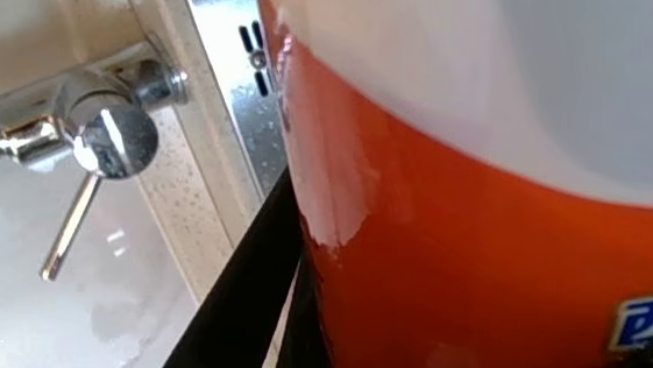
camera proximity pixel x=160, y=5 vs pixel x=354, y=262 - Pixel x=354, y=262.
camera range to pixel x=70, y=8 - 20 inches.
nearer item, pixel x=154, y=216 vs pixel x=47, y=5 - Pixel x=47, y=5.
pixel x=277, y=317 depth beyond pixel x=375, y=289 - 1 inch.
Distance (pixel x=154, y=216, pixel x=354, y=262) - 22 inches.
